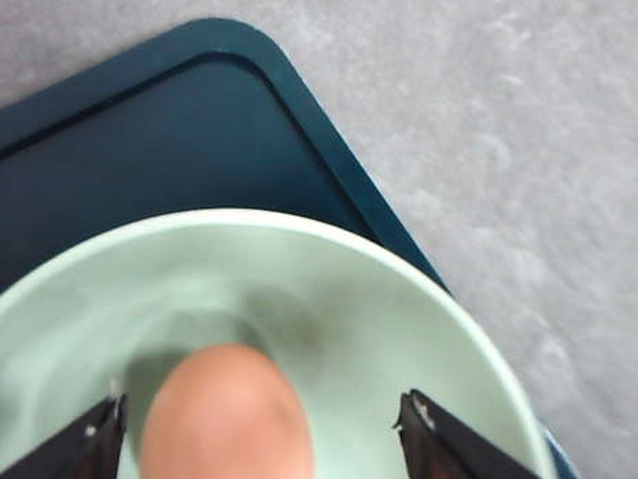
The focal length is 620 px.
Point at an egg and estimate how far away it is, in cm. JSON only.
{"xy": [227, 450], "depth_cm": 13.5}
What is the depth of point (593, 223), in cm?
22.6
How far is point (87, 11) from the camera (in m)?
0.22
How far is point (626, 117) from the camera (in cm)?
23.9
